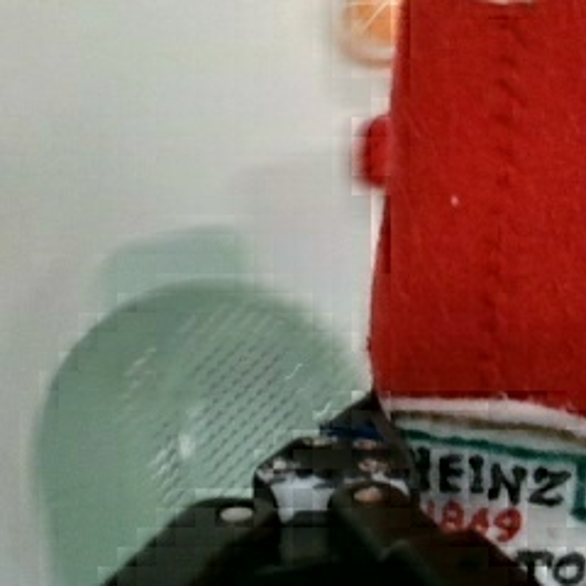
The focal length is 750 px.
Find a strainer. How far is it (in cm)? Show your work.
Location: (184, 413)
Edges: (39, 487), (311, 319)
Size in pixels = √((311 − 39)² + (487 − 319)²) = 320 px
Real size ≈ 17.6 cm
Depth = focal length × real size ÷ size in pixels = 750 × 17.6 ÷ 320 = 41.3 cm
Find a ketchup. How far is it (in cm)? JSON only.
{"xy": [521, 220], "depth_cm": 14.1}
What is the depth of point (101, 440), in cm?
41.7
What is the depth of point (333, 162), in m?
0.43
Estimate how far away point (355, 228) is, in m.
0.43
